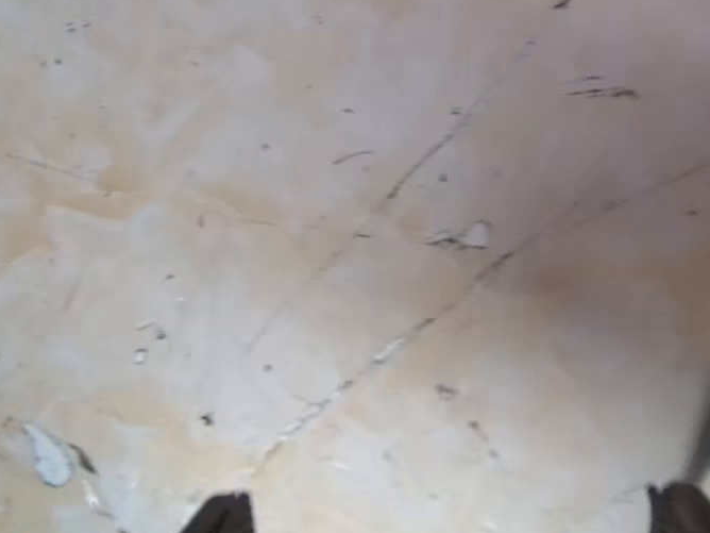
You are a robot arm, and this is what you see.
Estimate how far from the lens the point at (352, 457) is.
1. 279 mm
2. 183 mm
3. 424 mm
2. 183 mm
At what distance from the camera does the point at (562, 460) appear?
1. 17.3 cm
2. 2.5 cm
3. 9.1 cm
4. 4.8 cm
1. 17.3 cm
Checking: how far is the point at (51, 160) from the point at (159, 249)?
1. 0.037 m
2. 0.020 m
1. 0.037 m
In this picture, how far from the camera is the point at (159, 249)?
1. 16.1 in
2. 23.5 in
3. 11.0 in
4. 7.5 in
4. 7.5 in
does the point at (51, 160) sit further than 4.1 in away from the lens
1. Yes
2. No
1. Yes
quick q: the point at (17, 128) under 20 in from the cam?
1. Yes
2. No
1. Yes
